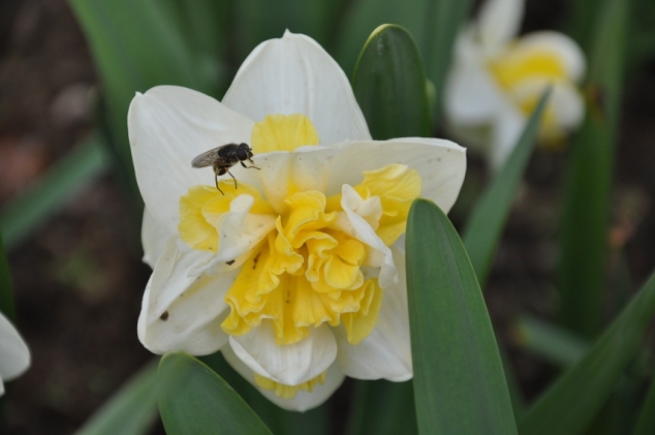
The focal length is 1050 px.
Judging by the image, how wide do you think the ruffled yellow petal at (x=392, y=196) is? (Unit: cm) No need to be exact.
2 centimetres

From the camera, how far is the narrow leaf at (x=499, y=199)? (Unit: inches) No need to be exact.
11 inches

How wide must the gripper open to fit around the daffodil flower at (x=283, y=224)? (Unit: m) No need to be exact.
0.08 metres

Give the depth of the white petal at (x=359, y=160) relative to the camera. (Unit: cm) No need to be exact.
25 centimetres

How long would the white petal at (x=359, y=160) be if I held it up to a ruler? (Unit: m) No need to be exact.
0.05 metres

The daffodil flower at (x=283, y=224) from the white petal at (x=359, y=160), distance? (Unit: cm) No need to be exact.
2 centimetres

